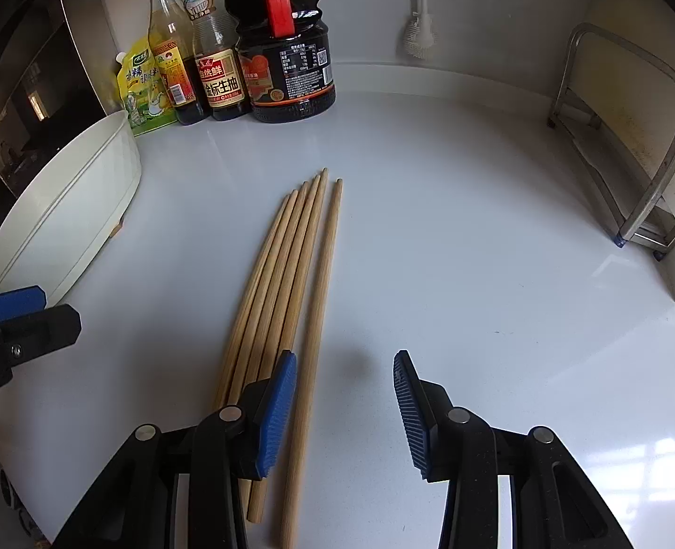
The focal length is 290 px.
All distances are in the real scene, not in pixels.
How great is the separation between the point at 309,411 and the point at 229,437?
2.49 inches

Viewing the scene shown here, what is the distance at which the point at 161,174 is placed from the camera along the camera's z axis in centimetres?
26.9

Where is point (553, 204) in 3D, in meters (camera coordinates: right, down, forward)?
(0.180, -0.062, 0.188)

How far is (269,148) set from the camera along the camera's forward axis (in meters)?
0.259

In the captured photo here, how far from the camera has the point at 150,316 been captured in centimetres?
16.5

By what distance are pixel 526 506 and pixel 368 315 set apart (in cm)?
11.9

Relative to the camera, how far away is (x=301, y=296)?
159mm

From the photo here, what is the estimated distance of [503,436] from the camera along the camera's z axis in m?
0.067

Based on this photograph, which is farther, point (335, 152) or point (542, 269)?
point (335, 152)

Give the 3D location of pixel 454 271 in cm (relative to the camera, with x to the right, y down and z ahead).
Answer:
(6.9, -0.2, 16.2)

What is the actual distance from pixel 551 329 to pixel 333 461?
141mm

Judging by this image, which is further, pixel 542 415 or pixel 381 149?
pixel 381 149

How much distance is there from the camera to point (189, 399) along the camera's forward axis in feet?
0.435

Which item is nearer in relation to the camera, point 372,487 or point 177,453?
point 177,453

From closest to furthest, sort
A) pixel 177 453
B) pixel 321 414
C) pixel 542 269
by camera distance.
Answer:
pixel 177 453 < pixel 321 414 < pixel 542 269

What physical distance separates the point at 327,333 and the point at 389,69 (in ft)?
1.080

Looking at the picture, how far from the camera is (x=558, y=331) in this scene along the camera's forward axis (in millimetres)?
132

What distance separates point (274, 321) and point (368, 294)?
0.175 feet

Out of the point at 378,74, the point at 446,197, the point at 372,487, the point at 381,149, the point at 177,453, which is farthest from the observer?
the point at 378,74

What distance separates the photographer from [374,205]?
0.197 meters

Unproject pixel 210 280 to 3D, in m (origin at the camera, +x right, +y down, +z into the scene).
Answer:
(-0.083, 0.003, 0.176)

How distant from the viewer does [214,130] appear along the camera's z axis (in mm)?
310

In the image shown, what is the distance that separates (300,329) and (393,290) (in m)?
0.055
